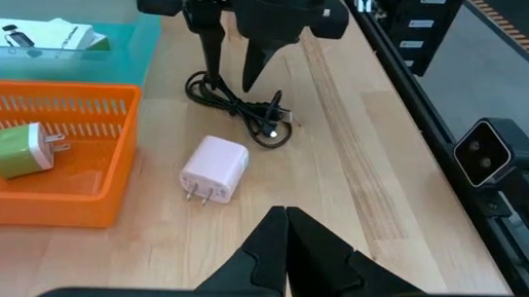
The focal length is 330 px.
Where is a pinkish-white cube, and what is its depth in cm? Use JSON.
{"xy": [215, 169], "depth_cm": 25.6}
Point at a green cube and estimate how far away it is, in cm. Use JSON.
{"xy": [16, 148], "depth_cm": 25.1}
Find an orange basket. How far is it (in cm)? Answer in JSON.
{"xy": [114, 186], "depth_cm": 22.3}
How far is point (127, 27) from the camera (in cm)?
43.6
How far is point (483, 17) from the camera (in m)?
2.372
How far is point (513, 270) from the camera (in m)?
0.239
